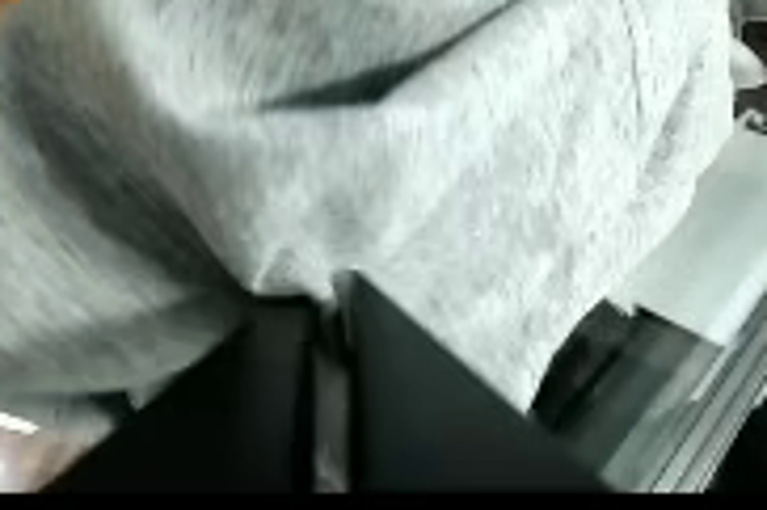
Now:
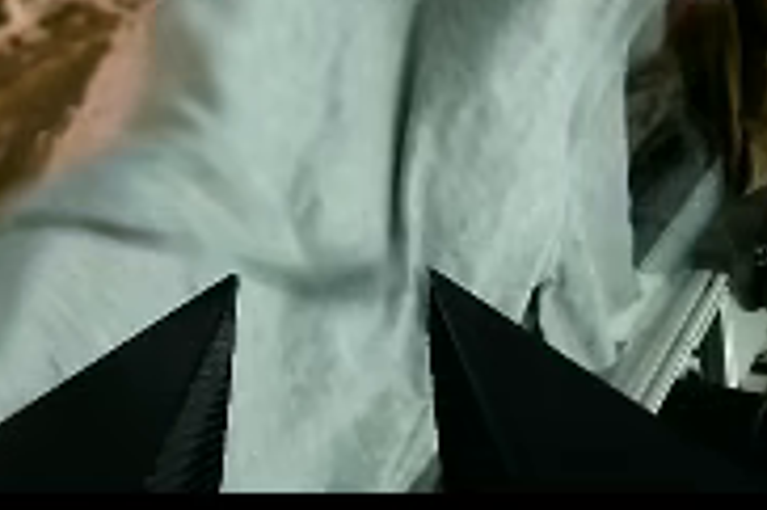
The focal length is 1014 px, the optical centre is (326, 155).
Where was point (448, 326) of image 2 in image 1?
on the gripper
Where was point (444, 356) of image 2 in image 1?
on the gripper
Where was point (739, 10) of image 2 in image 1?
out of view
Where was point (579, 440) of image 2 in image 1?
on the gripper
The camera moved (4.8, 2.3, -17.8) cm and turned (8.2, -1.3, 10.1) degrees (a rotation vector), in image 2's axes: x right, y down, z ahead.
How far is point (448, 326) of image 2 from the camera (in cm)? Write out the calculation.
In image 1: it moves with the camera, so can't triangulate
Depth by eye ≈ 14.6 cm
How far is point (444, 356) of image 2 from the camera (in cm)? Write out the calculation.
In image 1: it moves with the camera, so can't triangulate
Depth by eye ≈ 15.0 cm
